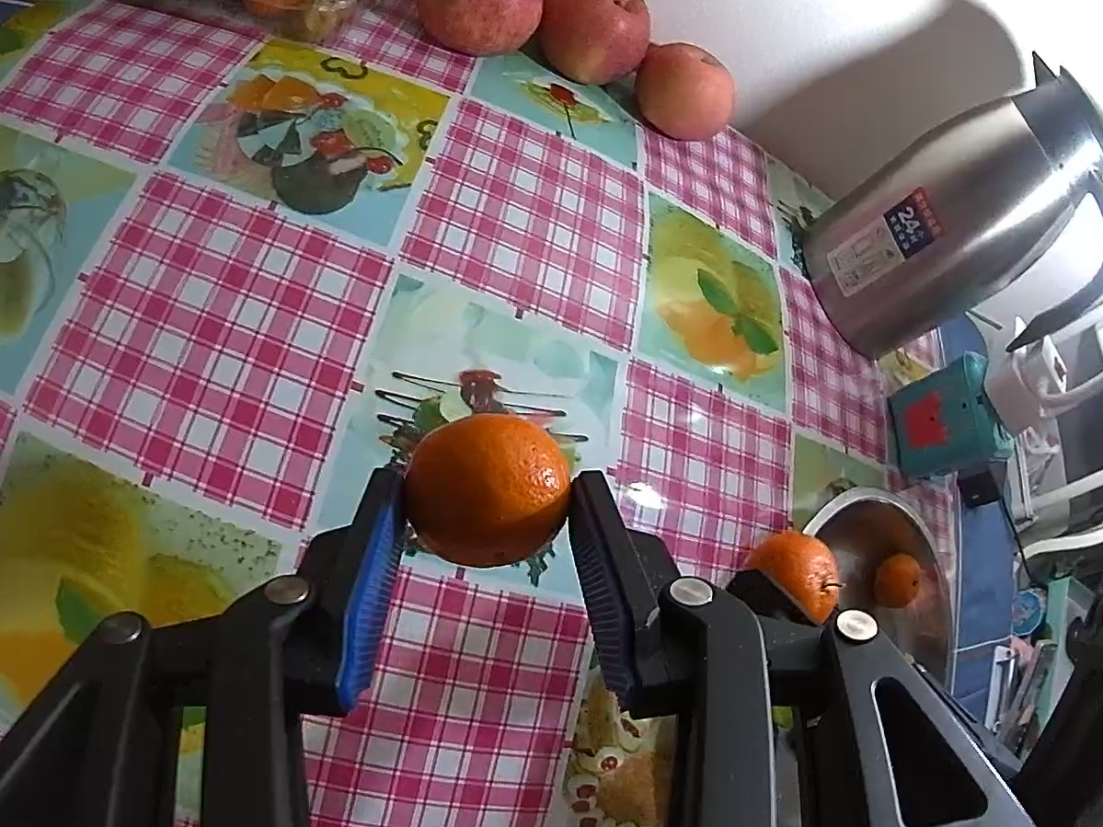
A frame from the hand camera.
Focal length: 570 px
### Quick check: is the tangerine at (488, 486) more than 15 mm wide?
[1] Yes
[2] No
[1] Yes

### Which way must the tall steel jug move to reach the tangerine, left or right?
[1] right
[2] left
[2] left

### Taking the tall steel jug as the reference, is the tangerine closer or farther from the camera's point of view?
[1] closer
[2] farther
[1] closer

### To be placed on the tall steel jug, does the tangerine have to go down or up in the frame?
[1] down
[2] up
[2] up

